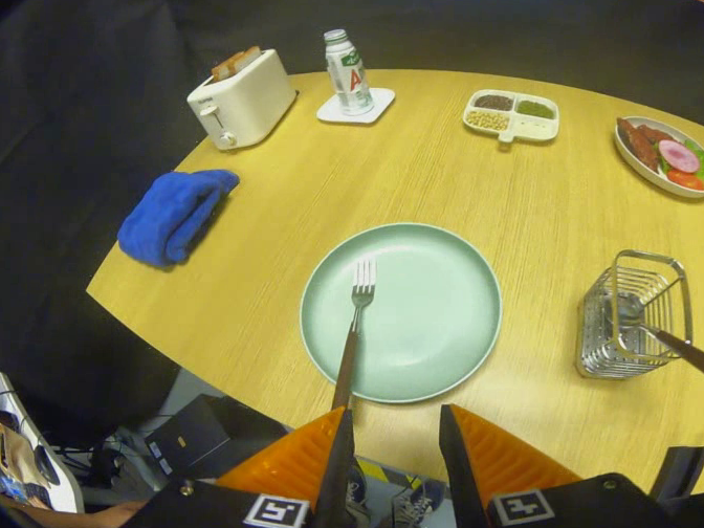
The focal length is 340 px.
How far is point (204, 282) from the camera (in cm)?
42.5
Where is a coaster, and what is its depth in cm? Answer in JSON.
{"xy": [379, 107], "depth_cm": 57.5}
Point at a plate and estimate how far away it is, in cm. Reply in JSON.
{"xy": [442, 306], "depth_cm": 34.5}
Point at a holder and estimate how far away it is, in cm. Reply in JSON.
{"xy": [637, 317], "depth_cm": 27.4}
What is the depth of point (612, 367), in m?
0.240
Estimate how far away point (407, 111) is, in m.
0.572
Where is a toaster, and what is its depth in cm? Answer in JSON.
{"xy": [240, 97], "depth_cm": 48.6}
